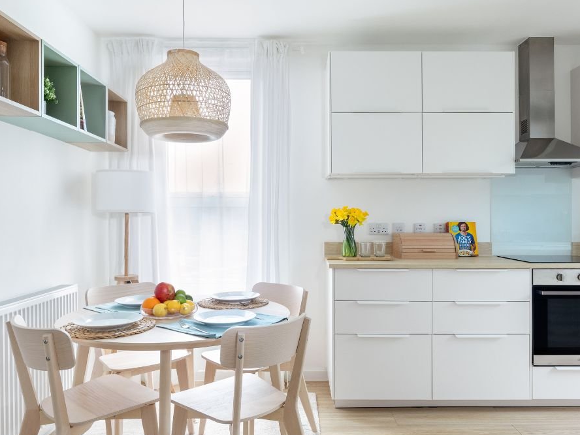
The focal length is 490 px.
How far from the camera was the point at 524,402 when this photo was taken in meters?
3.28

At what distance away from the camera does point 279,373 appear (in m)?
2.51

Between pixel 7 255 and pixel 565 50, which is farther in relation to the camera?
pixel 565 50

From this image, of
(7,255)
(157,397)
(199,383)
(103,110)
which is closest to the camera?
(157,397)

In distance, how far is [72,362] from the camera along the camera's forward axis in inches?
68.2

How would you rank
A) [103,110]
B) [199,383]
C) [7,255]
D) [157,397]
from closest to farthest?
[157,397] → [7,255] → [103,110] → [199,383]

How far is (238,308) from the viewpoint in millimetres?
2440

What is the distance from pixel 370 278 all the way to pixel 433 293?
1.36ft

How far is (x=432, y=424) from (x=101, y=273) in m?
2.52

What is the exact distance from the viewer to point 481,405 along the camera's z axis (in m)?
3.28

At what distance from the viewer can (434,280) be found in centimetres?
320

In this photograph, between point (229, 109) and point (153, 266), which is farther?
point (153, 266)

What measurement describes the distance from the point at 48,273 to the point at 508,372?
2.91 m

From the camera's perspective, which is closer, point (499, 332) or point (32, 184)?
point (32, 184)

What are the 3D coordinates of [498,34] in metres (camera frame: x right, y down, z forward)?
(1.52, -1.34, 3.63)

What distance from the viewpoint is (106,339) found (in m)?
1.87

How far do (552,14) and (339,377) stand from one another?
9.02 ft

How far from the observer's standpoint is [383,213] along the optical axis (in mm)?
3769

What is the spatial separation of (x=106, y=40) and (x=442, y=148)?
8.46ft

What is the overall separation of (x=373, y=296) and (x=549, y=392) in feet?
4.21

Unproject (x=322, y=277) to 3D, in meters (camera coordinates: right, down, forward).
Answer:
(0.25, 0.46, 3.78)

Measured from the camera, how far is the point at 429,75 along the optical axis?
3.37 meters

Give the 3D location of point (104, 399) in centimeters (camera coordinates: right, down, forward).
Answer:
(-77, 75, 204)
